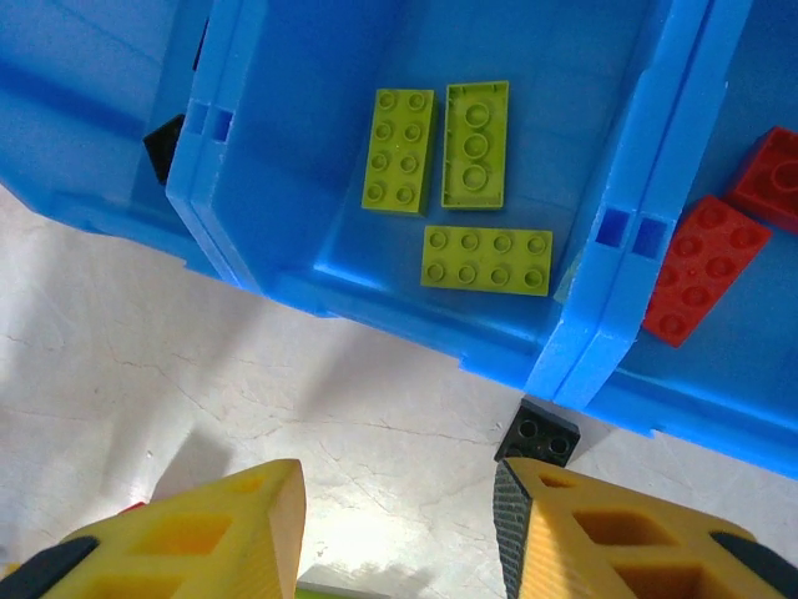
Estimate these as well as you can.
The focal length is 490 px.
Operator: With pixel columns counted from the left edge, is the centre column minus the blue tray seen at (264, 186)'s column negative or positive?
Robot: Positive.
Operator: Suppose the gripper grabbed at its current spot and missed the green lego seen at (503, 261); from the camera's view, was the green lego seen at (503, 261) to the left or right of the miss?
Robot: Right.
